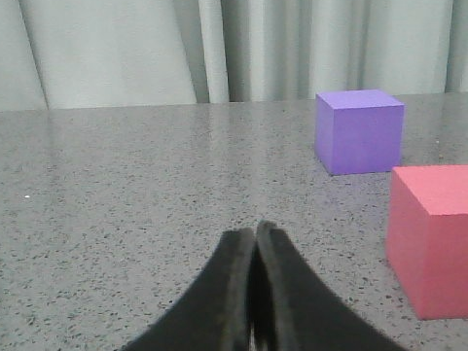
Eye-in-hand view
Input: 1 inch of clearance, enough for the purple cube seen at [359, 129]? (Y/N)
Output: N
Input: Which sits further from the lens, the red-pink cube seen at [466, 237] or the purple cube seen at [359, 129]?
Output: The purple cube
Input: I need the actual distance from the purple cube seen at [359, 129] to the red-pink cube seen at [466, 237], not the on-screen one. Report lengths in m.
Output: 0.185 metres
